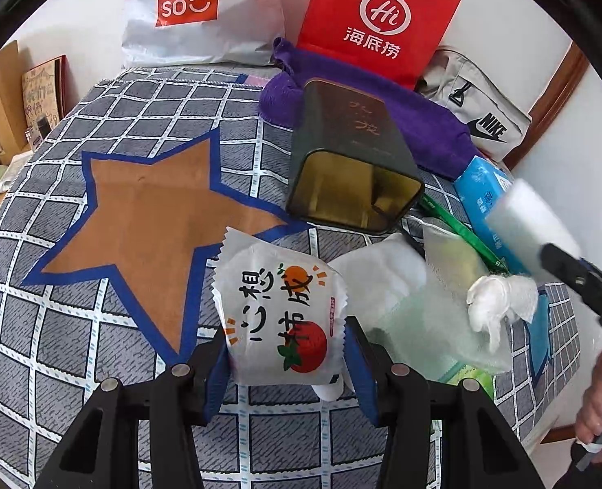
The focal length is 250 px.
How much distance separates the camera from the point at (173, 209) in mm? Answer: 147 millimeters
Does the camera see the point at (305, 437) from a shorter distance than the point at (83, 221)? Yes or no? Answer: yes
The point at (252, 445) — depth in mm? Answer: 92 millimeters
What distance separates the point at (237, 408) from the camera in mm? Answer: 101 millimeters
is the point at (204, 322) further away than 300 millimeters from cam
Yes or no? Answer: no
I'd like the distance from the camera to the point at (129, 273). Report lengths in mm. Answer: 118 millimeters
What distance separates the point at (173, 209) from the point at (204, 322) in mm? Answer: 78 millimeters
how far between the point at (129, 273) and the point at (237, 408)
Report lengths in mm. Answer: 95 millimeters
